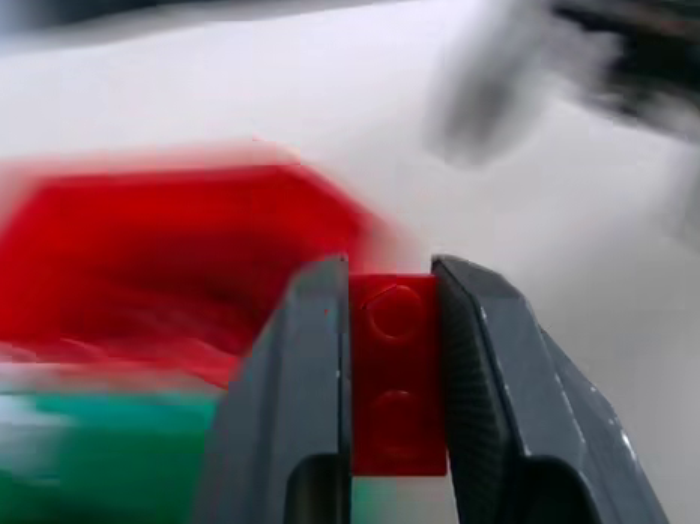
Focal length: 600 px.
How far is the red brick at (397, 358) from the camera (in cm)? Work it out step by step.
Physical size ≈ 2.9 cm
Edges: (395, 274), (400, 475)
Apparent size = √((400 − 395)² + (475 − 274)²) = 201 px
Depth = focal length × physical size / apparent size = 600 × 2.9 / 201 = 8.7 cm
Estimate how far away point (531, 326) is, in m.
0.071
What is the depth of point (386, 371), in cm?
8.7
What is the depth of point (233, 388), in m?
0.065
